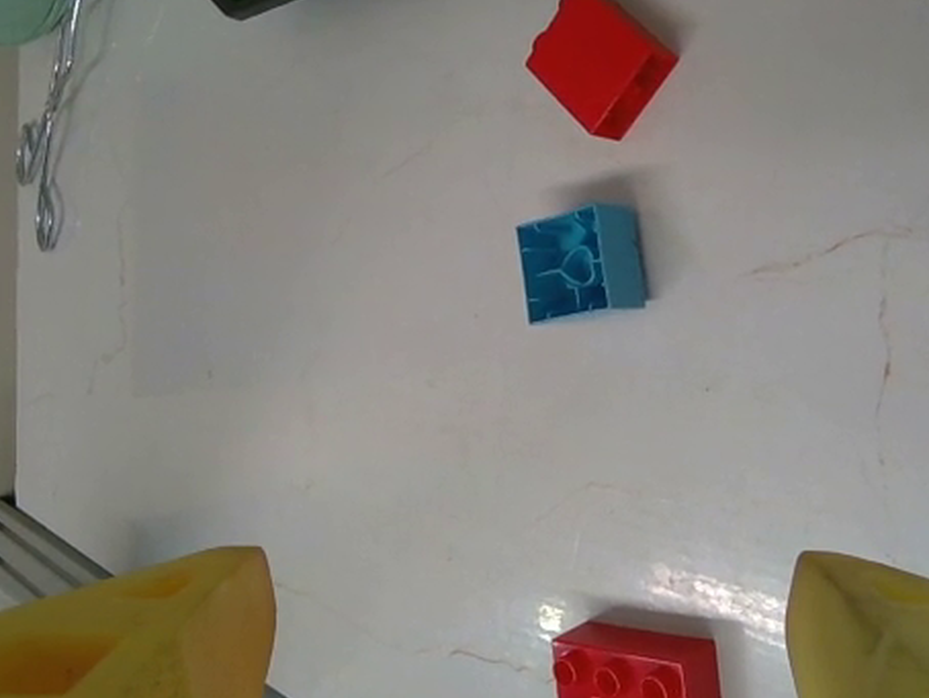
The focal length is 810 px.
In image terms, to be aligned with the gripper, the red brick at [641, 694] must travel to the left.
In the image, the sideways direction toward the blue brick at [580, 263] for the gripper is right.
